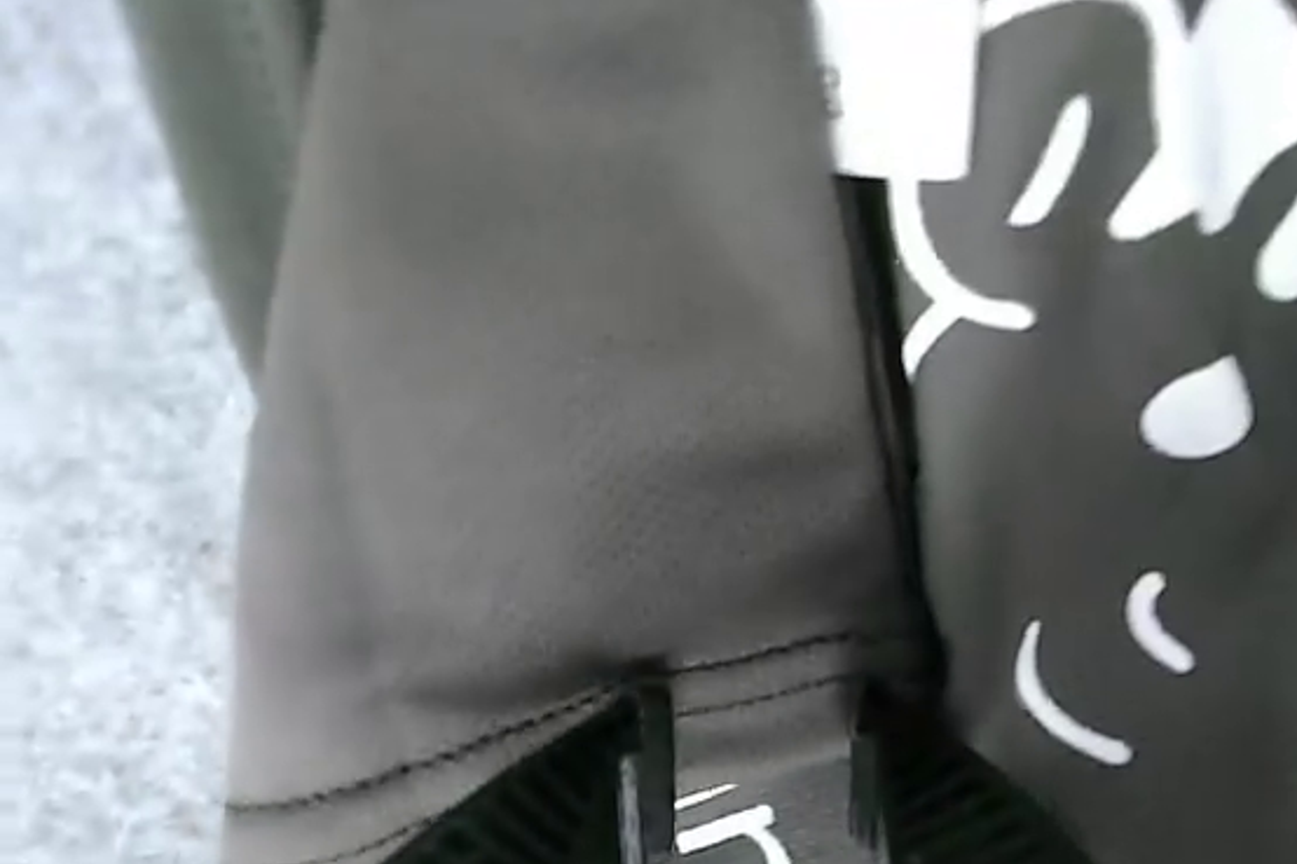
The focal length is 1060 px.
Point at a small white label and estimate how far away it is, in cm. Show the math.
Position in the image: (897, 83)
Endpoints: (827, 81), (972, 81)
Apparent size = 972 - 827 = 145 px
Physical size ≈ 1.3 cm
Depth = focal length * physical size / apparent size = 1060 * 1.3 / 145 = 9.5 cm
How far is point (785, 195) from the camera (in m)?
0.11
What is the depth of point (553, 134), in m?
0.10
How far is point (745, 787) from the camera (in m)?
0.13
